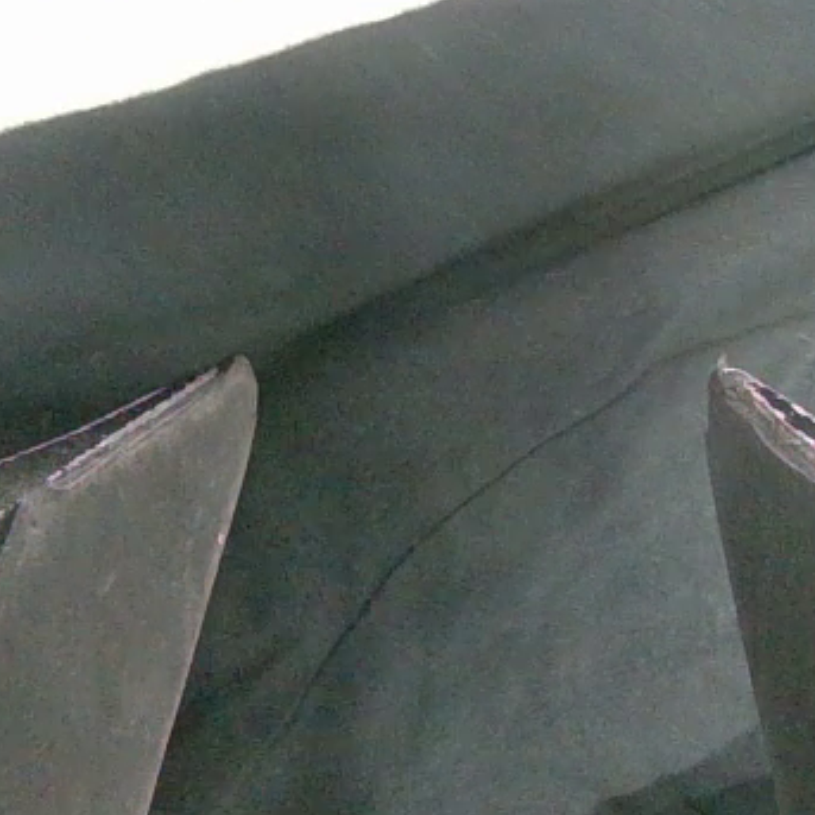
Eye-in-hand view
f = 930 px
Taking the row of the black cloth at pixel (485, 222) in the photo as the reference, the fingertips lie below it.
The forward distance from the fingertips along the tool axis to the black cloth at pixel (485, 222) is 1.2 in.
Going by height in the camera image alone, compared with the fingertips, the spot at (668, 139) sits higher.
